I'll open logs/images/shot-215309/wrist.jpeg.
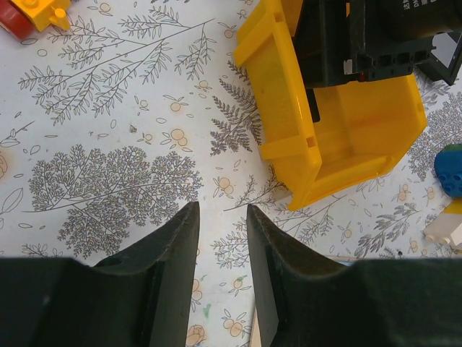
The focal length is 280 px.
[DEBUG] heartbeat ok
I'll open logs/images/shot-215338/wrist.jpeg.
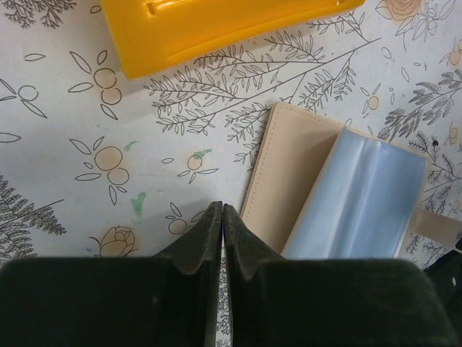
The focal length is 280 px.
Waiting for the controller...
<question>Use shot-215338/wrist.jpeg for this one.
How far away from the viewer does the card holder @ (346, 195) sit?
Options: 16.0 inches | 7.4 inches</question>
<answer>7.4 inches</answer>
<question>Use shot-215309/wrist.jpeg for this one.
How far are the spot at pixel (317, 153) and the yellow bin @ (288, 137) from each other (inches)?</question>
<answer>1.1 inches.</answer>
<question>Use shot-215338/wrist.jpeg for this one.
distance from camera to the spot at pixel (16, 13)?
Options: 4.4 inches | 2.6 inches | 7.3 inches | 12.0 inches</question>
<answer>4.4 inches</answer>
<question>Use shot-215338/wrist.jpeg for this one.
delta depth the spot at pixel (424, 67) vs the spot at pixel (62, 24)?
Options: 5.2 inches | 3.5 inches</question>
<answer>3.5 inches</answer>
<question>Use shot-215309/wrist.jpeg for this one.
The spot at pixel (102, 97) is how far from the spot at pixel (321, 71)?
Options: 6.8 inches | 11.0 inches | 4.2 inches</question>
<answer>6.8 inches</answer>
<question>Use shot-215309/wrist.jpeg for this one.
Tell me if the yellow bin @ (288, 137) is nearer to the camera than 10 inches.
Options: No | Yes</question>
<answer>Yes</answer>
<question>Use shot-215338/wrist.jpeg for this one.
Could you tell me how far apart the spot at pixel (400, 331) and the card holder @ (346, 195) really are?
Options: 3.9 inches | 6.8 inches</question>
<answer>6.8 inches</answer>
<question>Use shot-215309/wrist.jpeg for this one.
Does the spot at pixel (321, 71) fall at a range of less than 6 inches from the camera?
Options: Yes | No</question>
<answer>No</answer>
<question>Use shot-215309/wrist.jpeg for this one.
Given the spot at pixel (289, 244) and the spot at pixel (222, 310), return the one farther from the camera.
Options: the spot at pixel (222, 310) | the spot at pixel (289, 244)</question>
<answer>the spot at pixel (222, 310)</answer>
